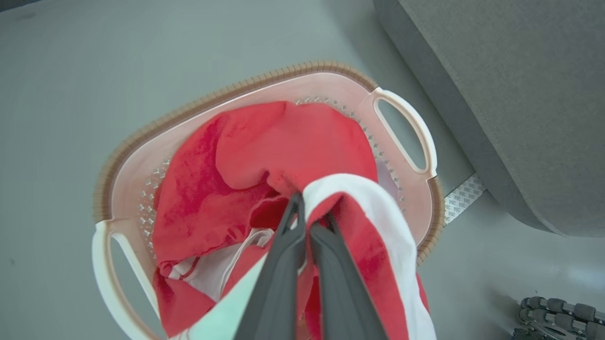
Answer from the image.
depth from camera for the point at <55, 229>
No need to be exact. Looks like 29 cm.
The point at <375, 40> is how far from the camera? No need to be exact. Looks like 47 cm.
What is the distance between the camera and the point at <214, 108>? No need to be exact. I'd estimate 22 cm.
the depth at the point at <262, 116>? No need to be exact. 24 cm or so.
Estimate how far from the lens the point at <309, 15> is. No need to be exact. 45 cm, roughly.
